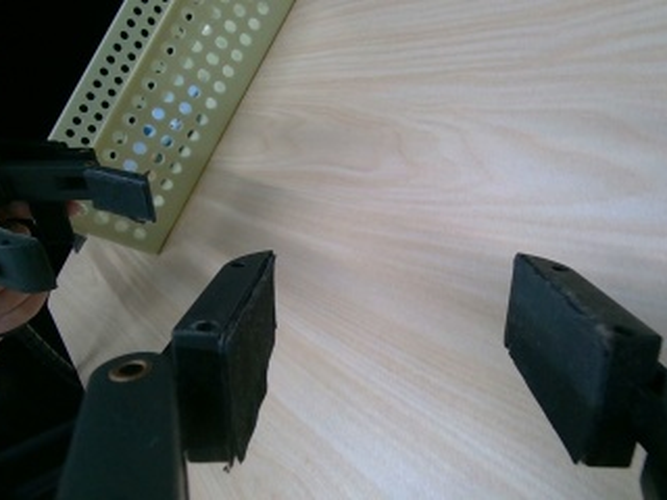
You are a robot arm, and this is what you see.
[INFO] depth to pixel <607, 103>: 16.1 cm
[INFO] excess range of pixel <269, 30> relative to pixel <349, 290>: 16.7 cm
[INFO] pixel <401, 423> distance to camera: 17.2 cm
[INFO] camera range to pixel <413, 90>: 23.9 cm
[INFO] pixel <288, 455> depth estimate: 20.4 cm
